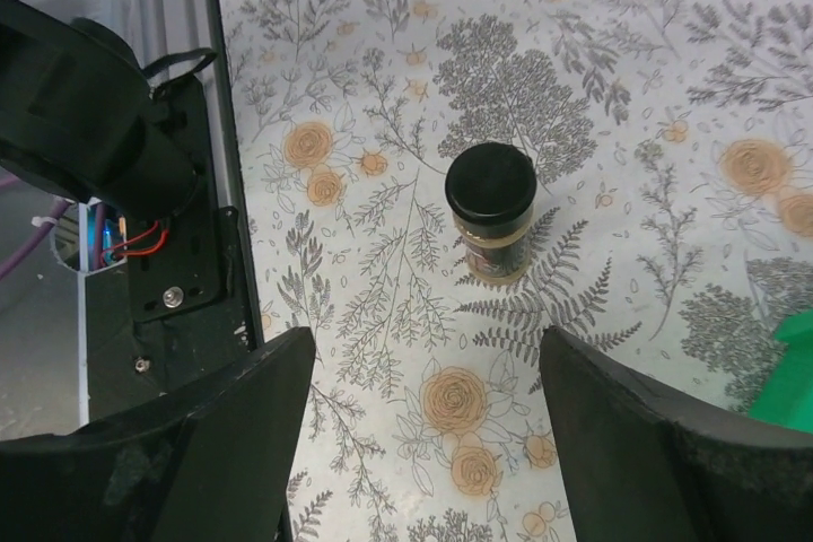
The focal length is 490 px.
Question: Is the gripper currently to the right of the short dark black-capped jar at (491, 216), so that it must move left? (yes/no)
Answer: no

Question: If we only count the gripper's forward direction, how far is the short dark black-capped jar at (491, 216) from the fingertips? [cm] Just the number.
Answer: 7.4

